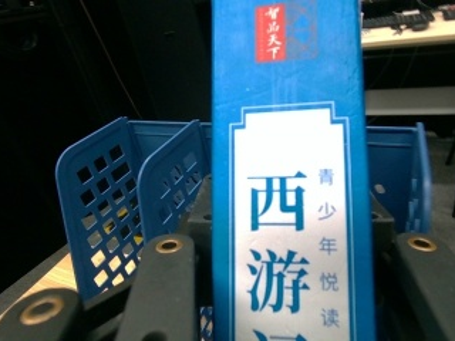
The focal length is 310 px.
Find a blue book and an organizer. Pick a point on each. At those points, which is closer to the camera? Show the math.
Blue book: at (292, 255), depth ~ 6.7 cm
Organizer: at (118, 203), depth ~ 28.5 cm
Compare the depths: 6.7 < 28.5
Closer to the camera: blue book
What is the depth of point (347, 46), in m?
0.067
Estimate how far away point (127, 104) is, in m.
1.445
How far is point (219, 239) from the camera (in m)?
0.071
